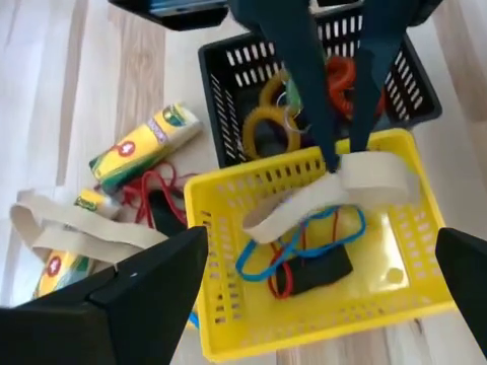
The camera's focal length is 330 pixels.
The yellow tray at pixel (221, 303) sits 13.1cm from the gripper's fingertips.
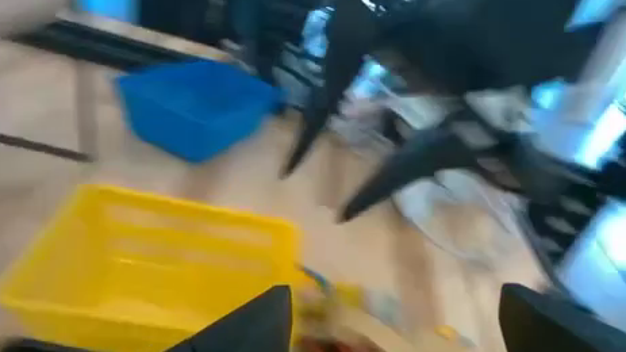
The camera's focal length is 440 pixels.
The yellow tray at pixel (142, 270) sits 27.8cm from the gripper's fingertips.
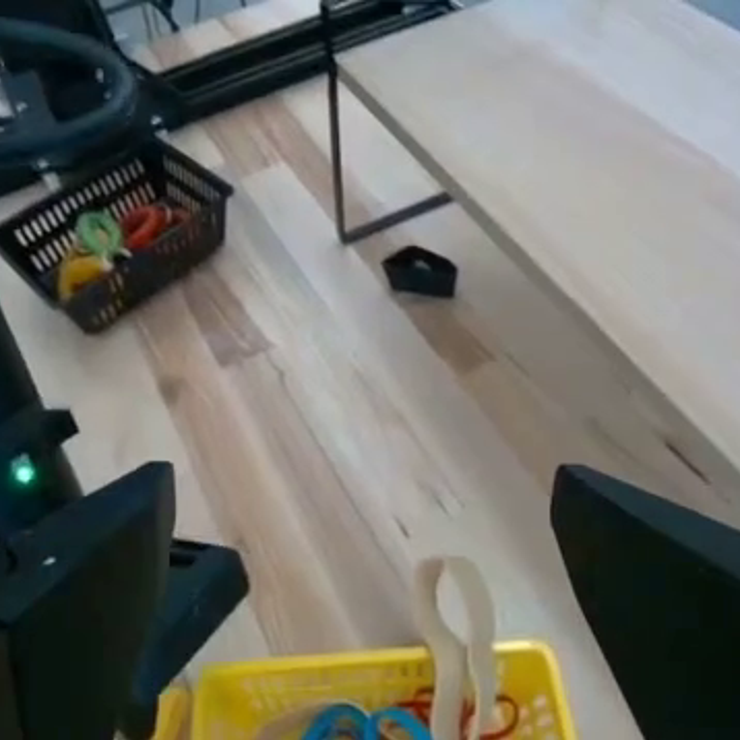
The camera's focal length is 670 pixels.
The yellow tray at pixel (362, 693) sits 23.2cm from the gripper's fingertips.
